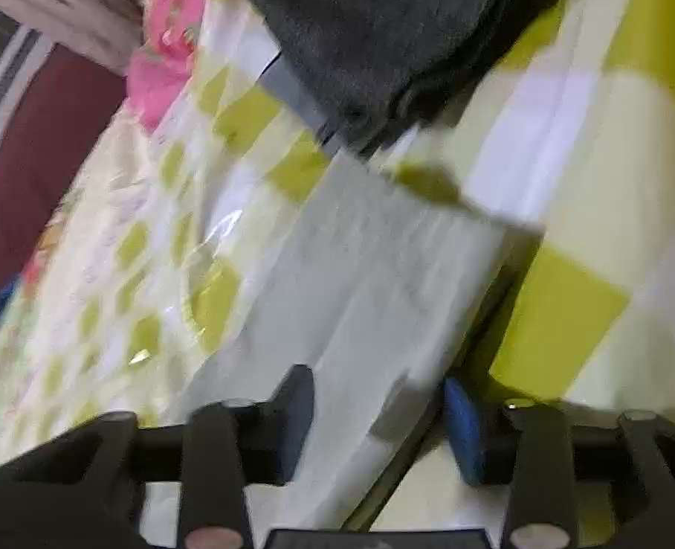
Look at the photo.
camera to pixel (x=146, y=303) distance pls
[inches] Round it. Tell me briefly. From where the picture was taken, pixel (x=146, y=303) is about 19 inches away.
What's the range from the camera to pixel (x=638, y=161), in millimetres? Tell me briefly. From where the picture was taken, pixel (x=638, y=161) is about 139 millimetres away.
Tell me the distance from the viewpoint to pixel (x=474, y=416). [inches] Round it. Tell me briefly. Pixel (x=474, y=416) has a depth from the camera of 4 inches.
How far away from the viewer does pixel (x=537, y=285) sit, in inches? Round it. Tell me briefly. Measured from the camera, pixel (x=537, y=285) is 6 inches away.
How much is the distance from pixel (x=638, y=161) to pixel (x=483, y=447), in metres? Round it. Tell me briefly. As the crow flies, pixel (x=638, y=161) to pixel (x=483, y=447) is 0.10 metres.
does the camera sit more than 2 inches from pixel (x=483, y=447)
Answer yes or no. yes
